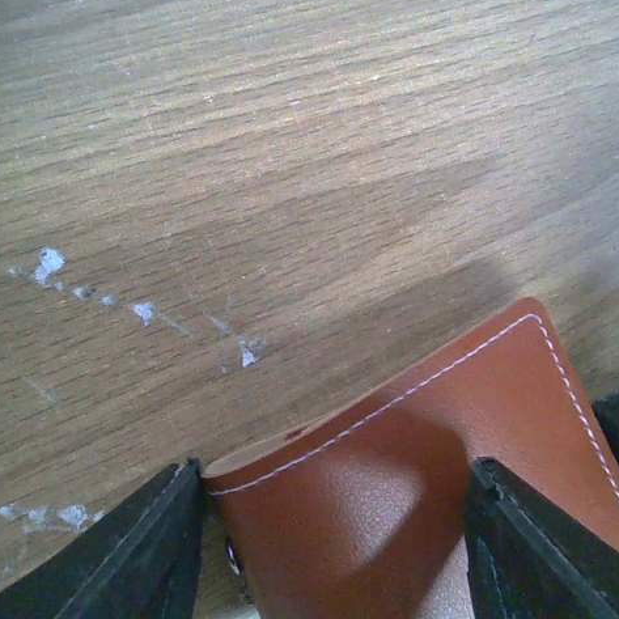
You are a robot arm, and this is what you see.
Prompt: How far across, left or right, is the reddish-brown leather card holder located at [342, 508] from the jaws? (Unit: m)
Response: 0.002 meters right.

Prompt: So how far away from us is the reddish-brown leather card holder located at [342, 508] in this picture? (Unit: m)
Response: Approx. 0.089 meters.

